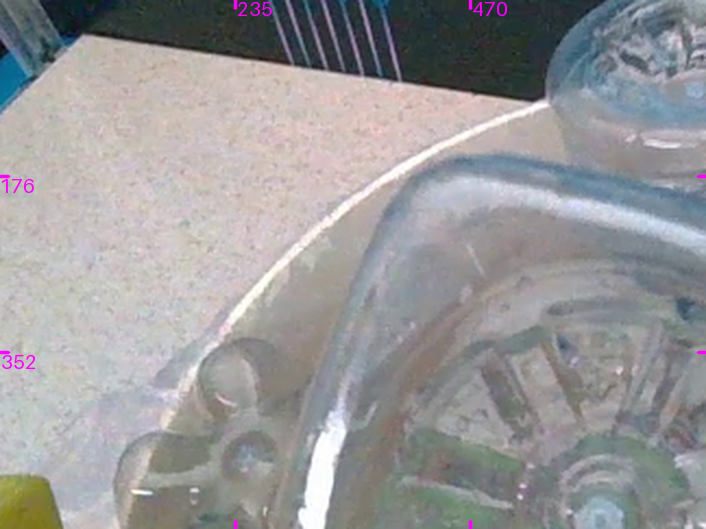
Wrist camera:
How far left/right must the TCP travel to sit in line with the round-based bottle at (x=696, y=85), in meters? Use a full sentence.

With respect to the gripper tips, the lateral displacement of the round-based bottle at (x=696, y=85) is 0.050 m right.

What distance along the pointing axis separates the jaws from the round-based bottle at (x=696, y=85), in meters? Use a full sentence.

The approach-axis offset between the TCP and the round-based bottle at (x=696, y=85) is 0.107 m.

